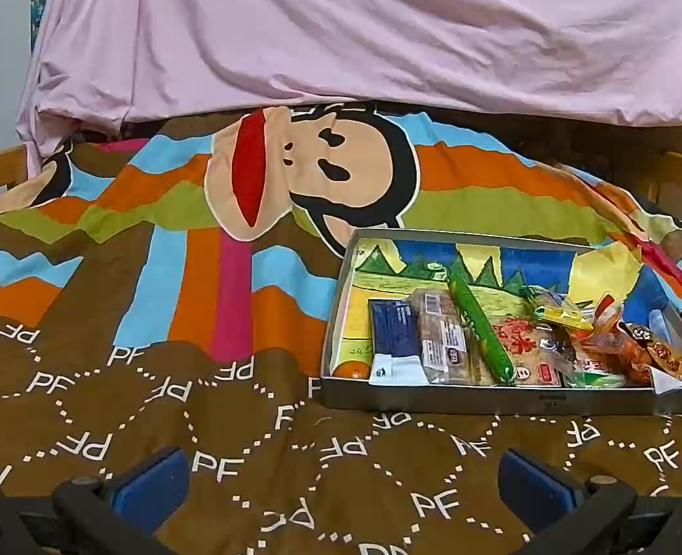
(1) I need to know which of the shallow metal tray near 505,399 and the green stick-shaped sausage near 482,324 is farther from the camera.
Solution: green stick-shaped sausage
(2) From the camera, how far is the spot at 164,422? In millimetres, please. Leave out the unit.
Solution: 291
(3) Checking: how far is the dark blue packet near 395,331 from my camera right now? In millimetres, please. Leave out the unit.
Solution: 421
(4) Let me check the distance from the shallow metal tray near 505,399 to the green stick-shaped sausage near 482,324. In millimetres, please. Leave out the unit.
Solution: 76
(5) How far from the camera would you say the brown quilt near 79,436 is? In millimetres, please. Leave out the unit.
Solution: 271
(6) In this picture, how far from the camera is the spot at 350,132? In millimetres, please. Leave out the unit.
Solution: 689
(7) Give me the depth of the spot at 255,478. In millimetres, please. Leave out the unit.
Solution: 284
